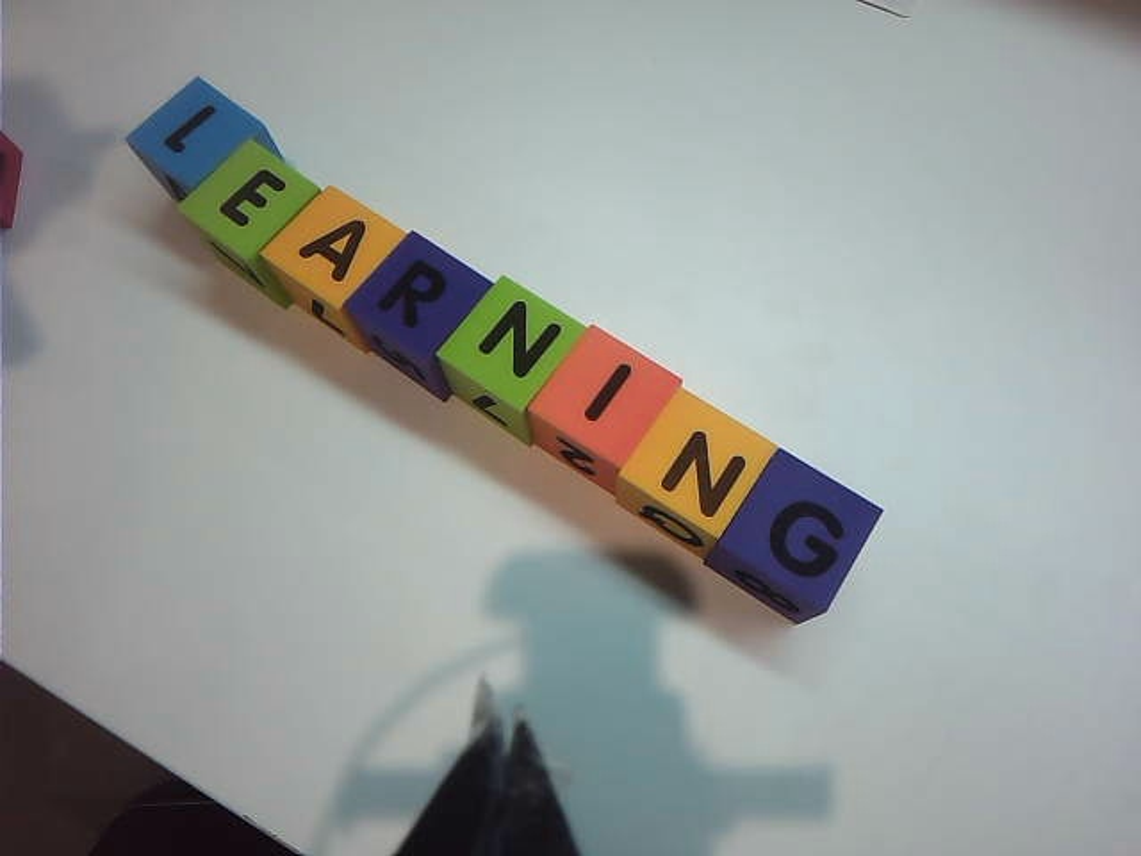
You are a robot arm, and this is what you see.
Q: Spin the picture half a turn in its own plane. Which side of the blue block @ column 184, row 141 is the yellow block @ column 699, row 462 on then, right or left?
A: Left
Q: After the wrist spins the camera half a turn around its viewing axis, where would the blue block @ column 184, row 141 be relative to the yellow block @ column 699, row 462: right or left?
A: Right
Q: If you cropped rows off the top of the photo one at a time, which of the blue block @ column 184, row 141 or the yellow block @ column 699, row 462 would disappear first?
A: The blue block
